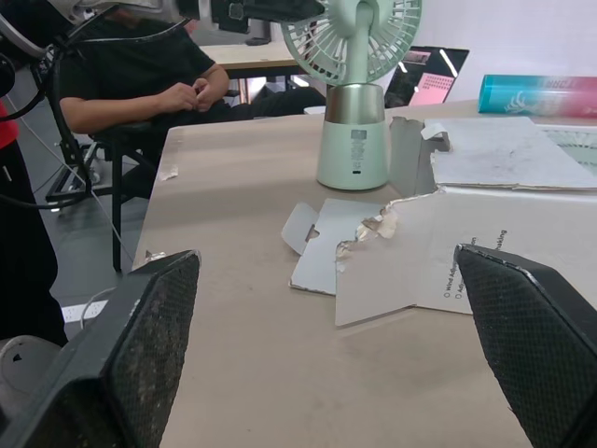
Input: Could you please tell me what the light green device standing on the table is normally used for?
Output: Blowing air to cool people
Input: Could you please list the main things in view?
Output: There is a light green fan, torn pieces of cardboard, a teal and pink cylinder, a table, a seated person and two dark gripper fingers.
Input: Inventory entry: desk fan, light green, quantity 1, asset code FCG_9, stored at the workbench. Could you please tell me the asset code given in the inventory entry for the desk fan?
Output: FCG_9
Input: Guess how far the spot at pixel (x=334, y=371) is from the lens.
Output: 19.8 cm
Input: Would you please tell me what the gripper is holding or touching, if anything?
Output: The gripper is not holding anything; its fingers are open and apart.
